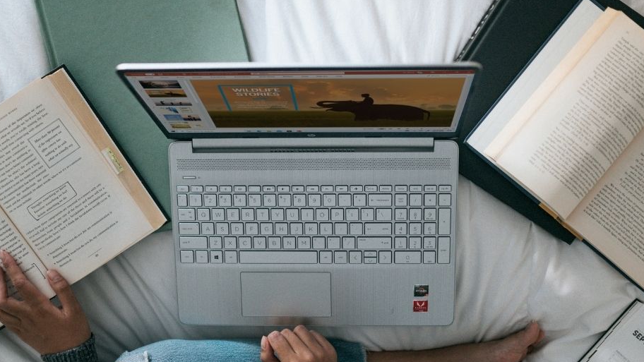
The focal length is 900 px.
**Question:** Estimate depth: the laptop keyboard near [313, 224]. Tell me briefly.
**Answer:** Roughly 111.8 centimeters from the viewpoint.

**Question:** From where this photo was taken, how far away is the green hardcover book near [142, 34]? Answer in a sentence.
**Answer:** It's roughly 114.8 centimeters from the lens.

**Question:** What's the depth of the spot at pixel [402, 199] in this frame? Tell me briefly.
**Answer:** Estimated at 110.7 centimeters.

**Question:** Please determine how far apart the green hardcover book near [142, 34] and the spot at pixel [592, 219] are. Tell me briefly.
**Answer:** 61.2 centimeters or so.

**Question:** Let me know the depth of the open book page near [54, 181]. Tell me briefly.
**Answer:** About 113.6 centimeters.

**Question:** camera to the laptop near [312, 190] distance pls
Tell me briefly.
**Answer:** Approximately 111.3 centimeters.

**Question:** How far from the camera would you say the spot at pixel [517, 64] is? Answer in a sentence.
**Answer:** I'd say 113.1 centimeters.

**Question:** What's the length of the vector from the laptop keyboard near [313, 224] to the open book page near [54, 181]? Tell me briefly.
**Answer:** 33.2 centimeters or so.

